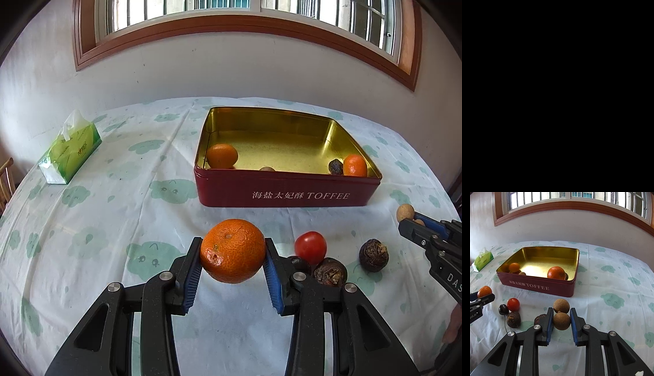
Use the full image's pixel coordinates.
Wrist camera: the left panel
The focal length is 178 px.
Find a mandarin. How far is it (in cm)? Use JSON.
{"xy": [232, 250], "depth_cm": 9.4}
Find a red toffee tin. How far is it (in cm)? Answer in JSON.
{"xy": [285, 194], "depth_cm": 18.1}
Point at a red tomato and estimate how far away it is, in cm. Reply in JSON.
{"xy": [310, 248], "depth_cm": 13.8}
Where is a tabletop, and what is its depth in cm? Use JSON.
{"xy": [115, 226], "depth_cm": 17.2}
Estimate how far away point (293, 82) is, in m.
0.509
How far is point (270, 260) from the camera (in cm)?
9.4
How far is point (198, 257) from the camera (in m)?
0.098
